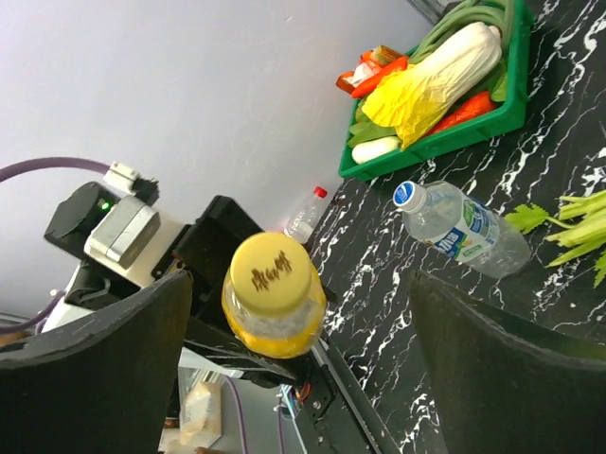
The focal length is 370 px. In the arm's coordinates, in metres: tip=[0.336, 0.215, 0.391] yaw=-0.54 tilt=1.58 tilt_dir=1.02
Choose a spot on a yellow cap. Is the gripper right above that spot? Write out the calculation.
Yellow cap: at (272, 273)
Going straight down, the gripper lands at: (302, 279)
Offset right in the picture ≈ 0.007 m (as if seen from straight overhead; perspective puts the point's pixel left of the landing spot)
Offset up in the picture ≈ -0.009 m
Picture right, in the arm's axes = (cos(yaw), sin(yaw)) = (cos(-0.54), sin(-0.54)) = (0.858, -0.514)
Picture up, in the arm's axes = (-sin(yaw), cos(yaw)) = (0.514, 0.858)
Move = offset right · picture right + offset up · picture up = 0.007 · (0.858, -0.514) + (-0.009) · (0.514, 0.858) = (0.001, -0.011) m
Goal = tip + move = (0.336, 0.215) + (0.001, -0.011) = (0.337, 0.204) m
Length of the move = √(0.001² + (-0.011)²) = 0.011 m
Lined up (within 0.02 m)? 0.011 < 0.02, so yes
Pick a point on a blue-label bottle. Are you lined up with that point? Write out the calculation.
Blue-label bottle: at (461, 227)
Going straight down, the gripper lands at: (302, 279)
Offset right in the picture ≈ -0.028 m (as if seen from straight overhead; perspective puts the point's pixel right of the landing spot)
Offset up in the picture ≈ 0.171 m
Picture right, in the arm's axes = (cos(yaw), sin(yaw)) = (cos(-0.54), sin(-0.54)) = (0.858, -0.514)
Picture up, in the arm's axes = (-sin(yaw), cos(yaw)) = (0.514, 0.858)
Move = offset right · picture right + offset up · picture up = -0.028 · (0.858, -0.514) + 0.171 · (0.514, 0.858) = (0.064, 0.161) m
Goal = tip + move = (0.336, 0.215) + (0.064, 0.161) = (0.400, 0.376) m
Length of the move = √(0.064² + 0.161²) = 0.173 m
Lined up (within 0.02 m)? 0.173 ≥ 0.02, so no
